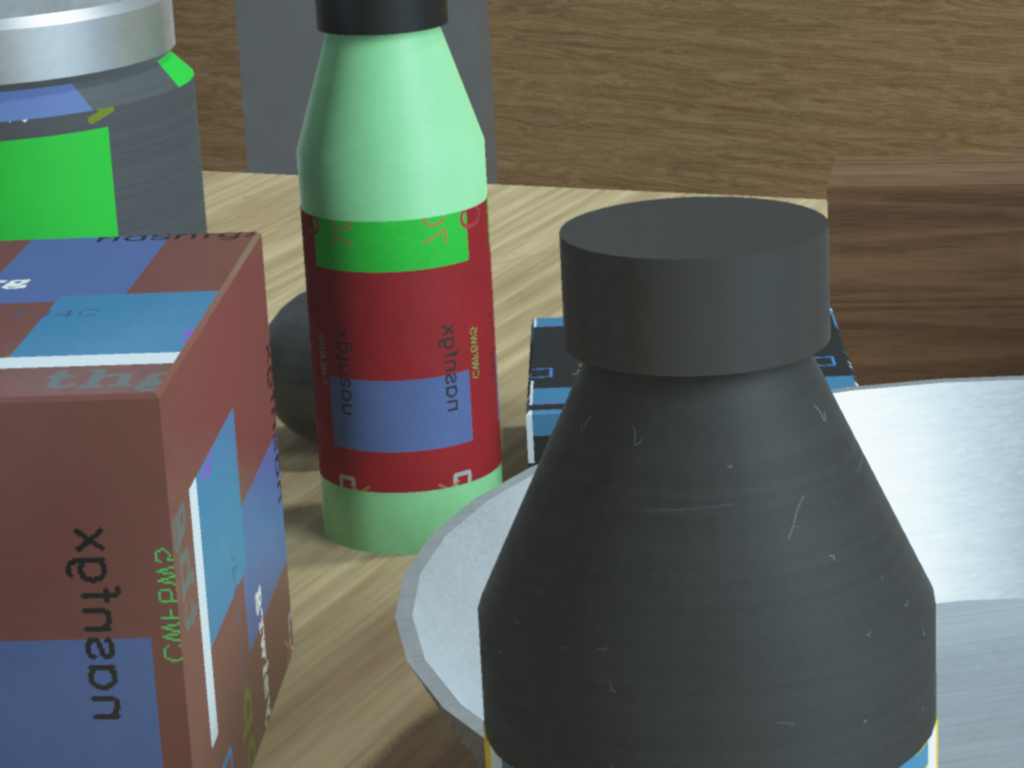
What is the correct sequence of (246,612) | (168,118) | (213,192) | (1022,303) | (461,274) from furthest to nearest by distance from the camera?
(213,192)
(1022,303)
(461,274)
(168,118)
(246,612)

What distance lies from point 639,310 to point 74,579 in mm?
185

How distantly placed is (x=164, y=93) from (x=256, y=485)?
3.66 inches

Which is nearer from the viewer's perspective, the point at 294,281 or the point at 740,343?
the point at 740,343

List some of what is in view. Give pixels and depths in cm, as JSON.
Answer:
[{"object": "bottle", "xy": [704, 521], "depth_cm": 29.2}]

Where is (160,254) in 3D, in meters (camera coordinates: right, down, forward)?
(-0.069, -0.025, 0.532)

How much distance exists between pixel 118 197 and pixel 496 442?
0.393 ft

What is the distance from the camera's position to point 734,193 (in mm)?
4418

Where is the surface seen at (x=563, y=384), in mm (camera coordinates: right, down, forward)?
(12, 0, 652)

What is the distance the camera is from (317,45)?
133.04 inches

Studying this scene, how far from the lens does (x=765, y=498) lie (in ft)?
0.961

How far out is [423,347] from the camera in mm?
616

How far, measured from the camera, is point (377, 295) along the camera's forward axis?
0.612 metres

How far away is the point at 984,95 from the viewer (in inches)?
160.84

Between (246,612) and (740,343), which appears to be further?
(246,612)

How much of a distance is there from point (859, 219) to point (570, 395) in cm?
42.8

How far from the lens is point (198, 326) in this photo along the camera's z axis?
0.479m

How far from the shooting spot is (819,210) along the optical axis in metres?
0.943
